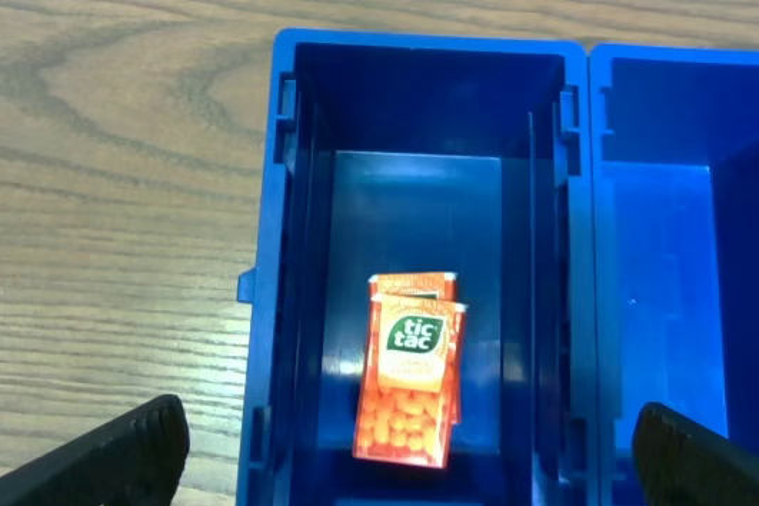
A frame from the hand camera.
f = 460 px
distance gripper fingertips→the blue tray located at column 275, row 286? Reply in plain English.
approx 5.7 centimeters
